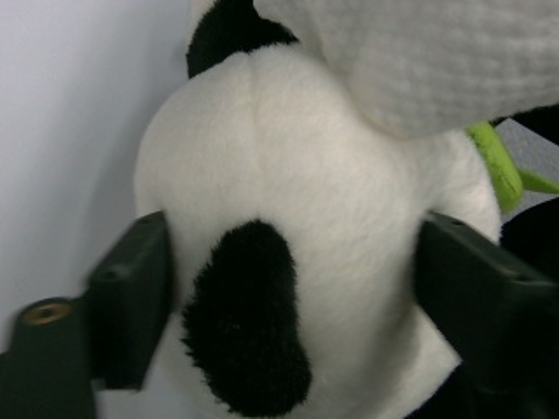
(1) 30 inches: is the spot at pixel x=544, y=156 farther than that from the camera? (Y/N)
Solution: Y
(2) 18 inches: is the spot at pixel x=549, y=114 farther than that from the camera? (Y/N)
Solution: N
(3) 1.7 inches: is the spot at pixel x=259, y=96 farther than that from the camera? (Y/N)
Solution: Y
